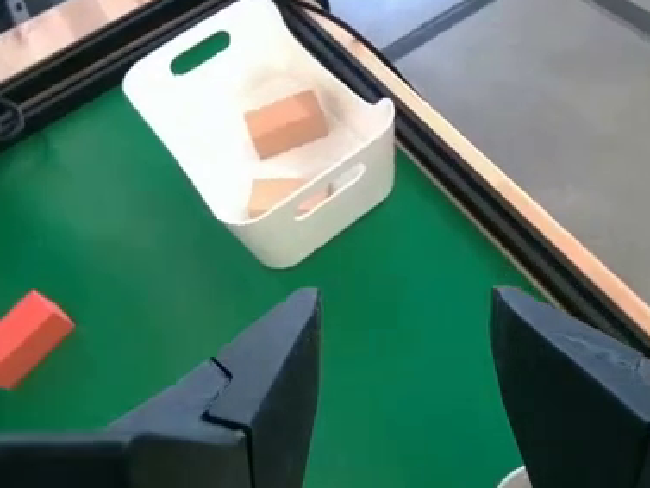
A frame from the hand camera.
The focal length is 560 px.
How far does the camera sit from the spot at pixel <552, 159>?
about 1.353 metres

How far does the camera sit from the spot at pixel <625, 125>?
about 1.355 metres

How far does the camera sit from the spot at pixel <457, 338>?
about 0.365 metres

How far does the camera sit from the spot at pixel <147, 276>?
about 0.444 metres

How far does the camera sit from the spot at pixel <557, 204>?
about 1.293 metres

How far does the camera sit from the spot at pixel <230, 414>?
about 0.063 metres

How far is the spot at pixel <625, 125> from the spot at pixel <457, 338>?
about 1.249 metres

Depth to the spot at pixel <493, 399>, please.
about 0.342 metres

